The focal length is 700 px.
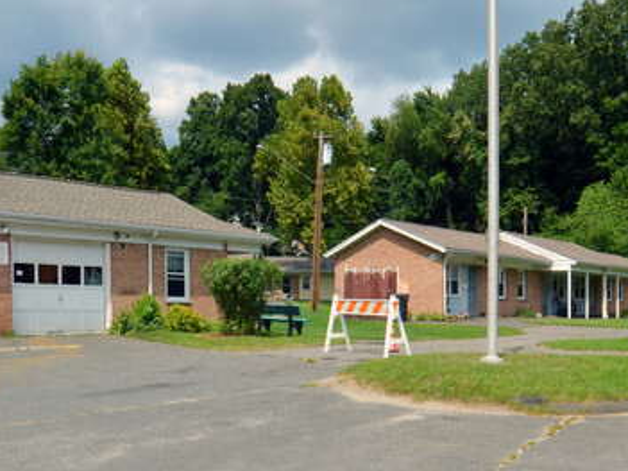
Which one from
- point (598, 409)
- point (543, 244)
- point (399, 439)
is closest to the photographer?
point (399, 439)

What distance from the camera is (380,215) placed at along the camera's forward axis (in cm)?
6268

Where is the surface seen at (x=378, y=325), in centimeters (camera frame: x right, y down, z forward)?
(234, 325, 2553)

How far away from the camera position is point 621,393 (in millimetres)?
8660

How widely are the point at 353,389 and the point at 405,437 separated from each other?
3.05m

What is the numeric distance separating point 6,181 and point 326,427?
17.3 metres

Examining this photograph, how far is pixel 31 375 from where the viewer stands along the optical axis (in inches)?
441

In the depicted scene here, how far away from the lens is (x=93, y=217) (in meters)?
19.7

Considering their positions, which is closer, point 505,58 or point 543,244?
point 543,244

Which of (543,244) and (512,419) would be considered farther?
(543,244)

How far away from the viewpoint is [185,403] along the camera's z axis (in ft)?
28.7

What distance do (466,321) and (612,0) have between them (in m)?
38.4

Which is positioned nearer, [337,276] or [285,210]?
[337,276]

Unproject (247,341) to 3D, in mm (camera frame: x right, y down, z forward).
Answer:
(-1547, 2464, 16367)

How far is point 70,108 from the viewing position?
44363 mm

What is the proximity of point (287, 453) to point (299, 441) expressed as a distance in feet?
1.64

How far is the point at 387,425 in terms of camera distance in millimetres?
7513

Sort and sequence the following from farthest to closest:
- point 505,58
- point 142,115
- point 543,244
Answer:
point 505,58 → point 142,115 → point 543,244

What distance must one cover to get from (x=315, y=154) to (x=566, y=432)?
4135cm

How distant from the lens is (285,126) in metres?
51.5

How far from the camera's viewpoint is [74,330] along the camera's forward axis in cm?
1938

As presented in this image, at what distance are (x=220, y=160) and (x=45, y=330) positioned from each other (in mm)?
47806

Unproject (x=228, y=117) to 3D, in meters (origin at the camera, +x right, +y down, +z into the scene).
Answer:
(-8.13, -11.16, 66.86)
